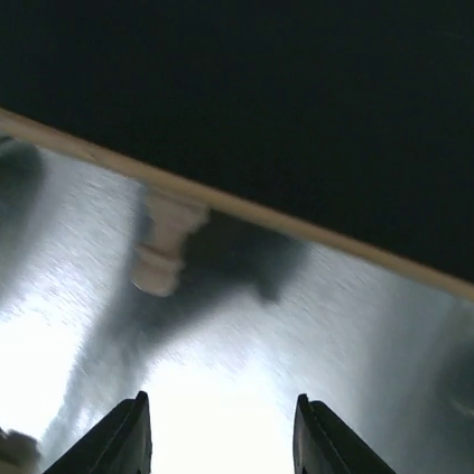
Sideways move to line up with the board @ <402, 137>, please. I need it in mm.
Roughly 49 mm right for the board @ <402, 137>.
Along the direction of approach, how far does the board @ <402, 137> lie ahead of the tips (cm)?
Roughly 5.4 cm ahead of the tips.
